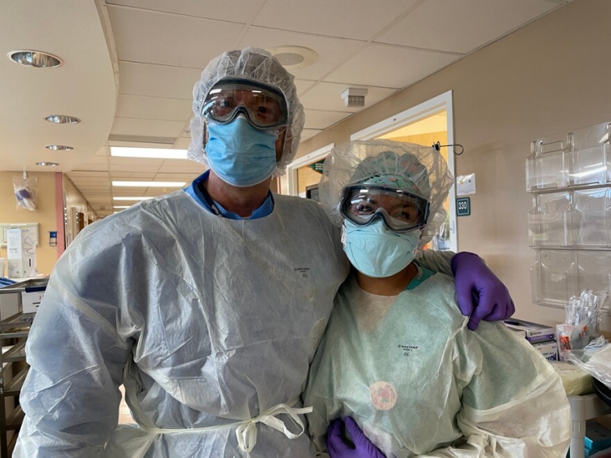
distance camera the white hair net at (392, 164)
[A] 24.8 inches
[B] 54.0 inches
[B]

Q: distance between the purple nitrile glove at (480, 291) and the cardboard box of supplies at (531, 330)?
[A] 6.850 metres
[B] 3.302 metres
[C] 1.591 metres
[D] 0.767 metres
[D]

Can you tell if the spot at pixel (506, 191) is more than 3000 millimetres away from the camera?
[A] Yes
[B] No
[B]

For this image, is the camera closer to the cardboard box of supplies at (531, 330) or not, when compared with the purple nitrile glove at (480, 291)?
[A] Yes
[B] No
[B]

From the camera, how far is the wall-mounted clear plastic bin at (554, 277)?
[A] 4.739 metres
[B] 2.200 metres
[B]

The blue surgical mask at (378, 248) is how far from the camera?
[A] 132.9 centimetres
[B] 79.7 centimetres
[A]

